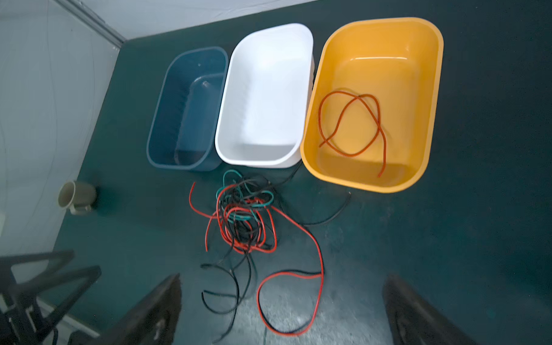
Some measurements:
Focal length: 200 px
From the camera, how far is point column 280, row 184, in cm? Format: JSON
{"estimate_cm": 37.0}

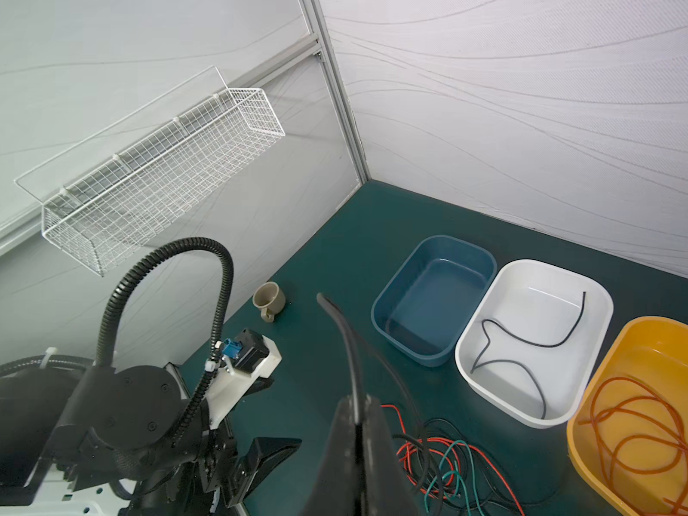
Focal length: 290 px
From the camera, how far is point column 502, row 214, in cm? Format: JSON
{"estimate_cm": 67.5}

